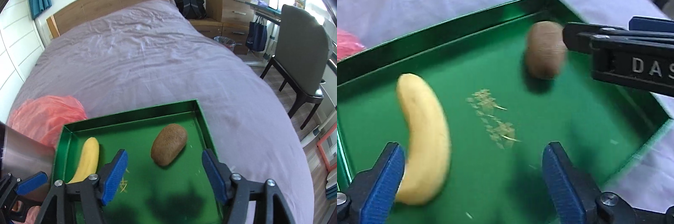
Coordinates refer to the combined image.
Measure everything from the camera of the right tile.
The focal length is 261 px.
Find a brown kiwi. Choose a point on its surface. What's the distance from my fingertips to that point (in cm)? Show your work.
Where the fingertips would meet: pixel (470, 147), depth ≈ 13.1 cm
Brown kiwi: pixel (544, 55), depth ≈ 25.0 cm
Ahead = object depth - fingertip depth = 25.0 - 13.1 = 11.9 cm
Right of the fingertips ≈ 7.2 cm
Down from the fingertips ≈ -5.9 cm
Total distance = sqrt(ahead^2 + right^2 + down^2) = sqrt(11.9^2 + 7.2^2 + (-5.9)^2) = 15.1 cm
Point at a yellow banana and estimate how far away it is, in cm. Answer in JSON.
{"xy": [425, 137], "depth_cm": 19.6}
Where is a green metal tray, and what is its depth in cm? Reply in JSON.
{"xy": [351, 86], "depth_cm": 25.3}
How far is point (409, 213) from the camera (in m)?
0.18
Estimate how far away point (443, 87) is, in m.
0.26
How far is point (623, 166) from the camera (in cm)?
20.2
